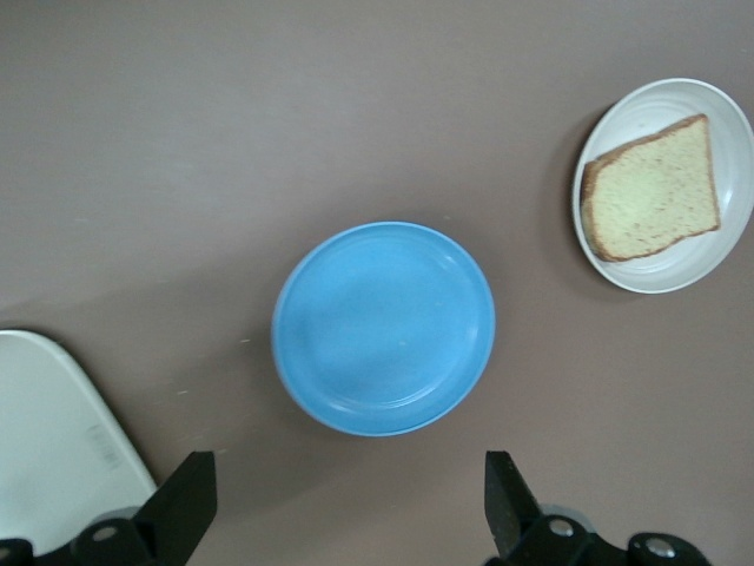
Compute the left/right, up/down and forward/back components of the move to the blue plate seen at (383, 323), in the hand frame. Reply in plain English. 0.5 inches to the right, 0.2 inches up and 10.3 inches forward from the fingertips.
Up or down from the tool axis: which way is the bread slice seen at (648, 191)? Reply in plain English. To aim directly at the bread slice seen at (648, 191), the end effector must shift, in its own frame, up.
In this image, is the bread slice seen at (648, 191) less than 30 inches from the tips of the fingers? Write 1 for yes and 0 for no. 1
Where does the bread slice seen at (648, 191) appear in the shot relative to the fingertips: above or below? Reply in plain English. In the shot, the bread slice seen at (648, 191) is above the fingertips.
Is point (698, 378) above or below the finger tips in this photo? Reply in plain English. Point (698, 378) appears above the finger tips in the photo.
